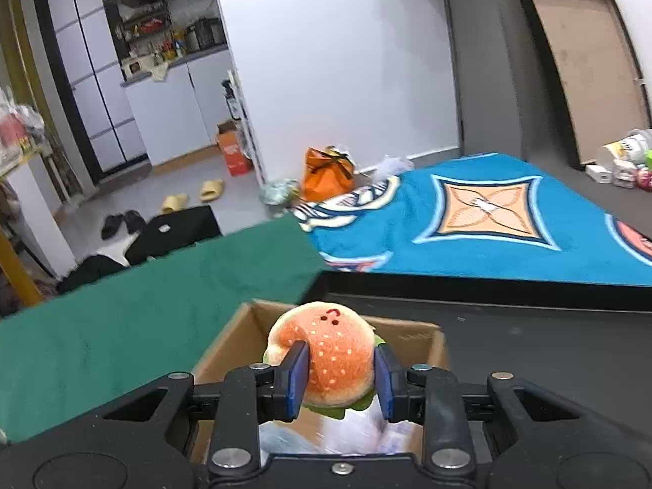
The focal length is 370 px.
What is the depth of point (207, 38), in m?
2.219
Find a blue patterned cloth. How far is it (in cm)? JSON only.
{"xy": [488, 216], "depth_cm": 49.1}
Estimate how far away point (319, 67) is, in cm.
131.7
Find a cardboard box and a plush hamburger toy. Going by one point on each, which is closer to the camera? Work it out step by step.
Cardboard box: pixel (238, 166), depth ≈ 201.4 cm
Plush hamburger toy: pixel (341, 340), depth ≈ 13.2 cm
Comparison: 13.2 < 201.4
Answer: plush hamburger toy
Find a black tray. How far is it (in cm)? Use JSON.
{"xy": [622, 351], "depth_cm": 26.7}
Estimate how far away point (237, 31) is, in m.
1.166
